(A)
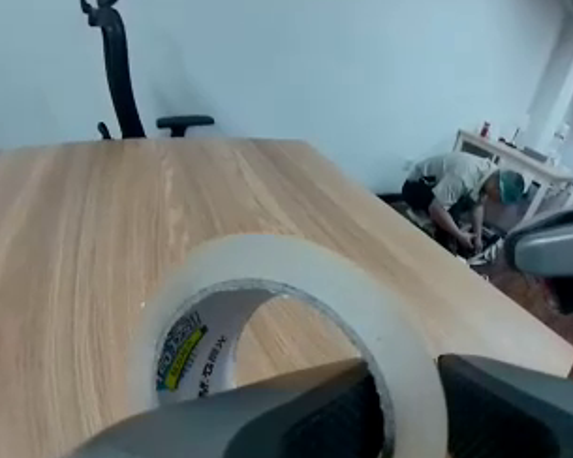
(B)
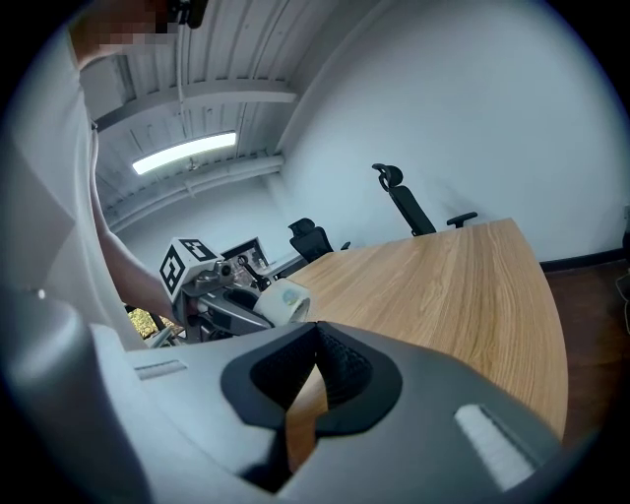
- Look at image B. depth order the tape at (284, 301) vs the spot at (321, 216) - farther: the spot at (321, 216)
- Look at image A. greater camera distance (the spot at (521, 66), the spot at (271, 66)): the spot at (521, 66)
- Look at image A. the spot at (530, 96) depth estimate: 2.16 m
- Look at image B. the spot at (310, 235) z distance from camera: 1.61 m
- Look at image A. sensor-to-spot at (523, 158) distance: 1.68 m
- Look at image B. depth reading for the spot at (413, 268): 0.41 m
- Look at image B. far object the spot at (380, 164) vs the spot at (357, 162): the spot at (357, 162)
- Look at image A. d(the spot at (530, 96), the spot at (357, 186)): 3.27 m
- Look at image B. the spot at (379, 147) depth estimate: 1.19 m
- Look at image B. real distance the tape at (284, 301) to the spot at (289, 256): 2.39 m
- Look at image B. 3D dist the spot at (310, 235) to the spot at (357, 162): 0.96 m
